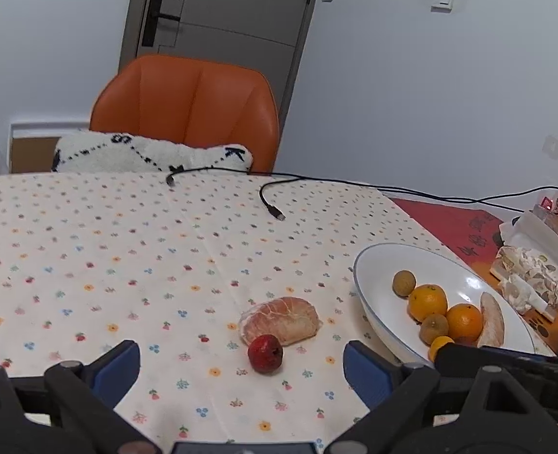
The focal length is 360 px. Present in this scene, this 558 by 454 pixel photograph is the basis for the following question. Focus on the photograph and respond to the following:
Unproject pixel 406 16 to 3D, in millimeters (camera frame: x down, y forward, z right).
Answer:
(-807, 1149, 498)

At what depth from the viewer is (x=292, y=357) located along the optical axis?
0.254 m

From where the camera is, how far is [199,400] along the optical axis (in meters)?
0.200

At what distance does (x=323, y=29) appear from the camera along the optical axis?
1589 mm

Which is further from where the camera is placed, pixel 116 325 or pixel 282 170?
pixel 282 170

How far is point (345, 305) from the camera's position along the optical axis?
1.089ft

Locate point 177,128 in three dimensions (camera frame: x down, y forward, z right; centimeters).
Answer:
(-26.3, 90.6, -26.4)

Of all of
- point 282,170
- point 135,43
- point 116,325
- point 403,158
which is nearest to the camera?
point 116,325

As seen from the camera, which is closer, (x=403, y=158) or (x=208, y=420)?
(x=208, y=420)

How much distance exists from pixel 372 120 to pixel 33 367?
1392mm

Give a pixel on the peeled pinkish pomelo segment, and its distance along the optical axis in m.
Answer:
[279, 319], 0.265 m

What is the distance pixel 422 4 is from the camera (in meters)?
1.071

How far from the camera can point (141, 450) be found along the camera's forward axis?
55 mm

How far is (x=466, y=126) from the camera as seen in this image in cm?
99.5

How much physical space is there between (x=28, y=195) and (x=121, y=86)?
0.562 metres

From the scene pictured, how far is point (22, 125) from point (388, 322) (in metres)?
1.692

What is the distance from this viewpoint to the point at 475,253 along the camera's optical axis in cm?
57.1

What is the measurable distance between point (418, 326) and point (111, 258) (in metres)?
0.295
